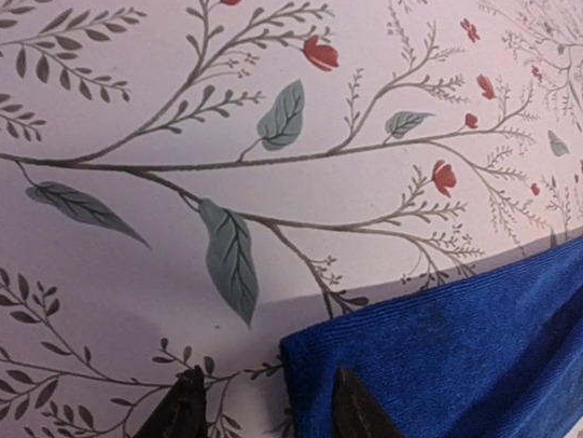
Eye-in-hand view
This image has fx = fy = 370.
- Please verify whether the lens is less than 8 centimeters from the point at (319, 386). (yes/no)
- no
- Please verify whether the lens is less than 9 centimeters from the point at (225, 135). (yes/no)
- no
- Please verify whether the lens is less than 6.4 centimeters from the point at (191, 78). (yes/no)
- no
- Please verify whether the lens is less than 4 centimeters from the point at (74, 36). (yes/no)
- no
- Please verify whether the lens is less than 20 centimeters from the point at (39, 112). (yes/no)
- yes
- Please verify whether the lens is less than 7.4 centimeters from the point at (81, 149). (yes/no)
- no
